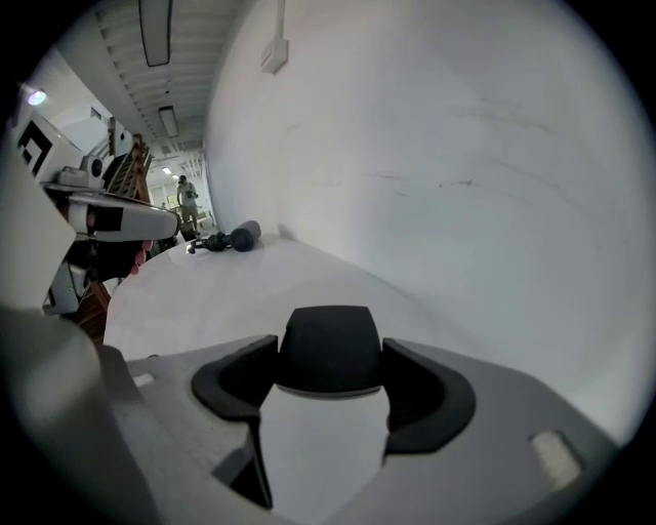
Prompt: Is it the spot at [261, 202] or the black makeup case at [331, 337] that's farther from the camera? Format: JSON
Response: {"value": "spot at [261, 202]"}

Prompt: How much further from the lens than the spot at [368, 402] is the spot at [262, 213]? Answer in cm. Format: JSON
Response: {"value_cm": 51.9}

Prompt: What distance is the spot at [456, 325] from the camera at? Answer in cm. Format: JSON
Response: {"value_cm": 18.4}

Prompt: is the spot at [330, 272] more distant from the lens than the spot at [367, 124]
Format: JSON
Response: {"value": true}

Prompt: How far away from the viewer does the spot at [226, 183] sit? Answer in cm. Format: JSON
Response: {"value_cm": 112.3}

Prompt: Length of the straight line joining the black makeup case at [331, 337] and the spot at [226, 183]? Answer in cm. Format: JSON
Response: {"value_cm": 155.7}

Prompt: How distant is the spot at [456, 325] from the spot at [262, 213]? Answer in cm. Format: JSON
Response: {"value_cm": 73.0}

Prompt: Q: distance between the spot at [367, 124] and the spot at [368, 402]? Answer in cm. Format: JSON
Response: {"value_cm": 36.2}

